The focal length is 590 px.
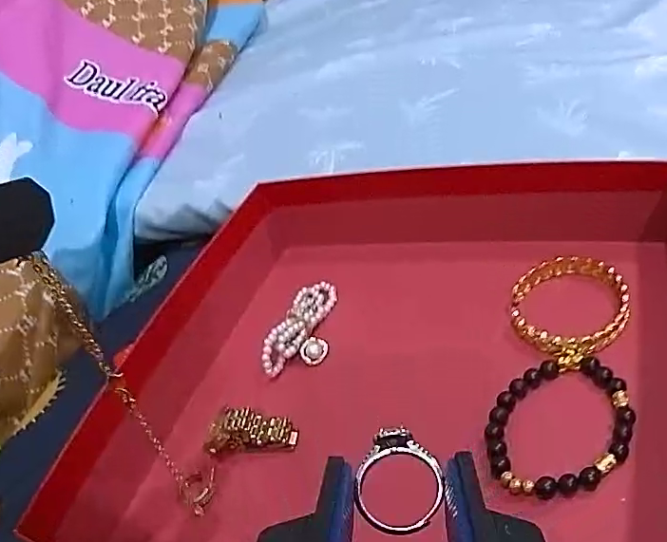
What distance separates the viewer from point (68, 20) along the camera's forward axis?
1.760 ft

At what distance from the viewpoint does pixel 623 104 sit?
0.324 meters

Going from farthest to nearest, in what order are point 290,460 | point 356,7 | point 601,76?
1. point 356,7
2. point 601,76
3. point 290,460

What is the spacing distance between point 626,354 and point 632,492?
0.219 feet

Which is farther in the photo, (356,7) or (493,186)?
(356,7)

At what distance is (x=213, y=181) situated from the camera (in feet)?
1.325

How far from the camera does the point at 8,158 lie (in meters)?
0.443

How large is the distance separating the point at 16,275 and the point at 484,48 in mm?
407

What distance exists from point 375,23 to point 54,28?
0.340 metres

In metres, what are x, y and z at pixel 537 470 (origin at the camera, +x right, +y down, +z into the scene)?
(0.075, 0.073, 0.199)

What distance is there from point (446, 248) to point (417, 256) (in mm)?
16

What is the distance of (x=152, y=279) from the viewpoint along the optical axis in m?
0.411

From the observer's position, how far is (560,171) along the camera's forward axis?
0.886ft

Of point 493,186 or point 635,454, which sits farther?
point 493,186

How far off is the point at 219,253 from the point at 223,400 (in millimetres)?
81

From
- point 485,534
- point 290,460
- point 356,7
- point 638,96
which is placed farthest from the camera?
point 356,7

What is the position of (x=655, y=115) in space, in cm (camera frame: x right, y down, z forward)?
(18.8, -9.8, 30.6)

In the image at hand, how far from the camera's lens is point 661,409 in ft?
0.648

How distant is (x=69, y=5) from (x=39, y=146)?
201 mm

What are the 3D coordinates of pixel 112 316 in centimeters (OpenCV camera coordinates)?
(-15.5, 2.9, 39.3)

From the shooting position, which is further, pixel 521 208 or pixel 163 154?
pixel 163 154

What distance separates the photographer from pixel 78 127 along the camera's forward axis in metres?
0.482

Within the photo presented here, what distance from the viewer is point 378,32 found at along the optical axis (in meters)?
0.568
